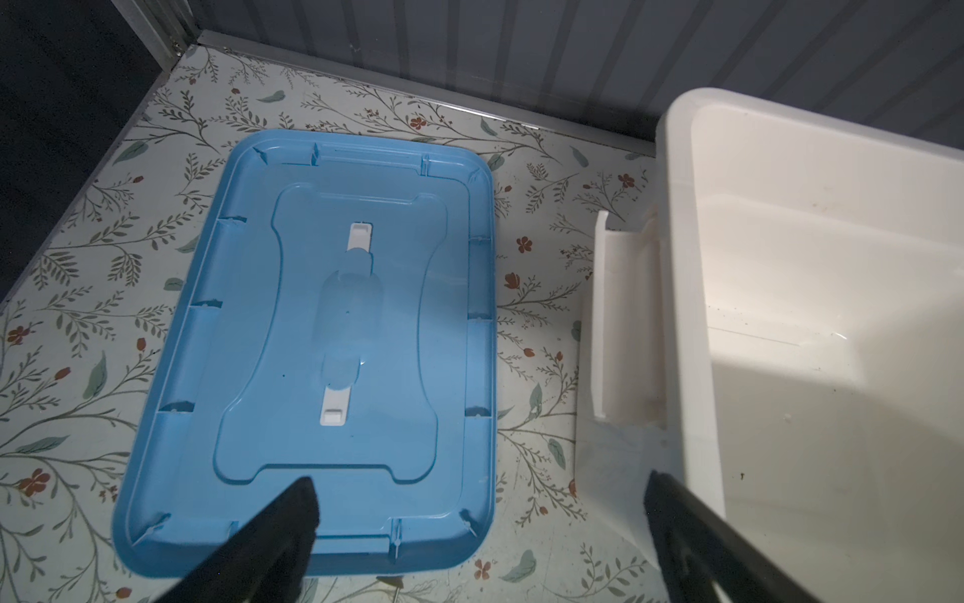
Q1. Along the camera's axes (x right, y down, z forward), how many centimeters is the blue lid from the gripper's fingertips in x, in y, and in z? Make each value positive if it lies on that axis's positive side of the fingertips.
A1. [-12.2, 0.1, 17.2]

